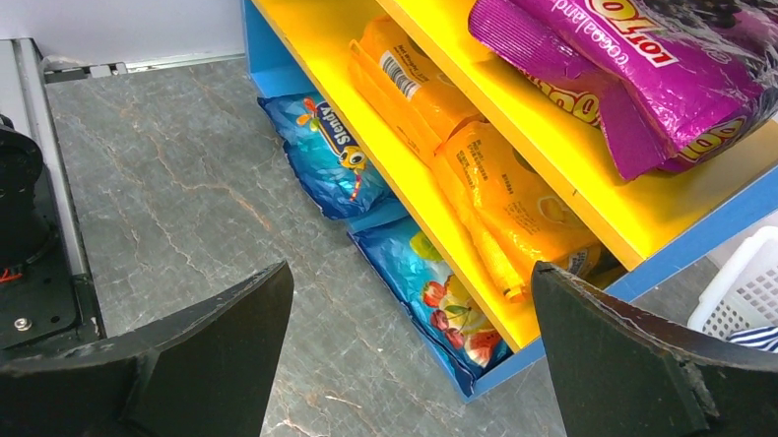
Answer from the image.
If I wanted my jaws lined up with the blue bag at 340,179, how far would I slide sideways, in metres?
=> Should be 0.081 m to the left.
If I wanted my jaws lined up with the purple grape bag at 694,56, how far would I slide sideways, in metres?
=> Should be 0.121 m to the right.
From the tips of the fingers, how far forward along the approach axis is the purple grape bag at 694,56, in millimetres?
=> Approx. 88 mm.
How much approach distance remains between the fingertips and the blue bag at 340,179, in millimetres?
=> Looks like 251 mm.
